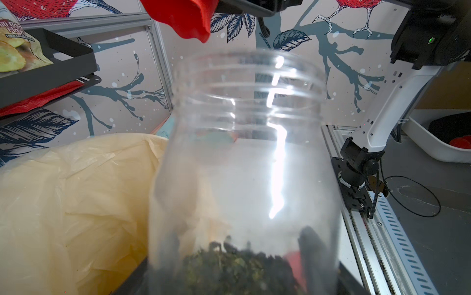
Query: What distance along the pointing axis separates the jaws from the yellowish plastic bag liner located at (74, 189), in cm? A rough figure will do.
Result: Looks like 12 cm.
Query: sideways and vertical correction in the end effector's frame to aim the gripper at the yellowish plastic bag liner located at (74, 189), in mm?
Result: It's 229 mm to the left and 73 mm down in the gripper's frame.
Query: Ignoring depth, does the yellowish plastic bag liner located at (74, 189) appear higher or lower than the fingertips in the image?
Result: In the image, the yellowish plastic bag liner located at (74, 189) appears higher than the fingertips.
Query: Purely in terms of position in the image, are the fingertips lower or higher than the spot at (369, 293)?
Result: The fingertips are higher in the image.
